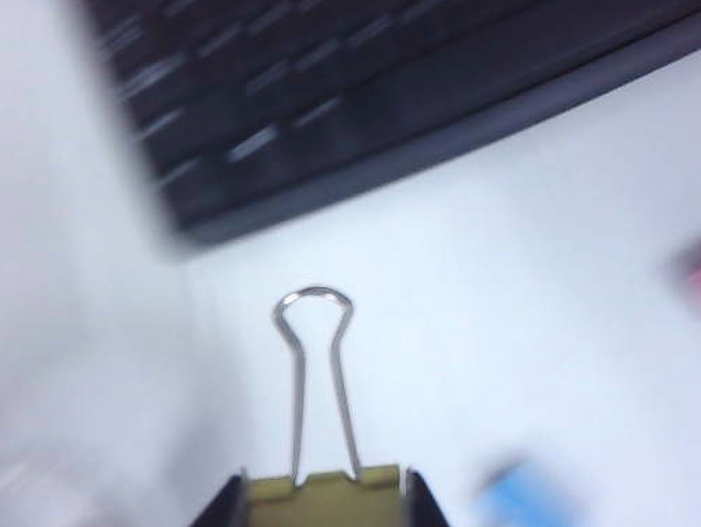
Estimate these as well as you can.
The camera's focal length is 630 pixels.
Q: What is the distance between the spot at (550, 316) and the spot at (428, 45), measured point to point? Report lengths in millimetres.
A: 92
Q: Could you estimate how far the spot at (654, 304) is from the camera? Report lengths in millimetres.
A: 186
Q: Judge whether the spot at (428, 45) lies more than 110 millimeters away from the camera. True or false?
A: True
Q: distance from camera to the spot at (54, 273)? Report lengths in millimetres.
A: 234
